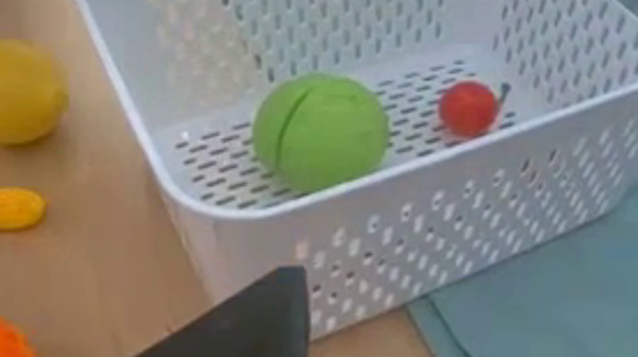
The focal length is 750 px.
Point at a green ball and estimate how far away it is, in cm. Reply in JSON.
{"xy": [319, 118], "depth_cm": 28.4}
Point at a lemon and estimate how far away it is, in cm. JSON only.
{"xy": [1, 81], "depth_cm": 29.5}
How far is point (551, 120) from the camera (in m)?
0.228
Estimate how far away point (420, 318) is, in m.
0.272
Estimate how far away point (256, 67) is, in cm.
33.6
